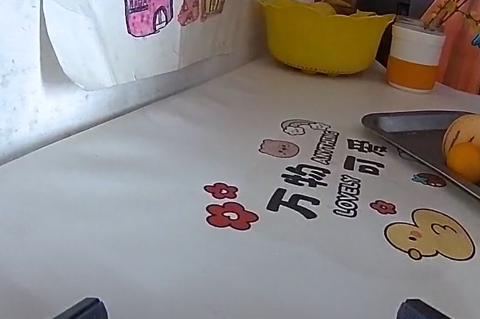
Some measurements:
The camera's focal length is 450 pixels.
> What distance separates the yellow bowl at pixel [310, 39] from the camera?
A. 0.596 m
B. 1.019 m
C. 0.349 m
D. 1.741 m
A. 0.596 m
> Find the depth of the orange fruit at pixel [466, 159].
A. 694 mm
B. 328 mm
B. 328 mm
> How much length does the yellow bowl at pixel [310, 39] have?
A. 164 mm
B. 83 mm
A. 164 mm
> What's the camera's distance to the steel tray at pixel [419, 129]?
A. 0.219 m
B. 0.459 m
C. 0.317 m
B. 0.459 m
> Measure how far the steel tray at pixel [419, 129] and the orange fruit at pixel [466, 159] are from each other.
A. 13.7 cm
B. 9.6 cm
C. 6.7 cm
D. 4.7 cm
A. 13.7 cm
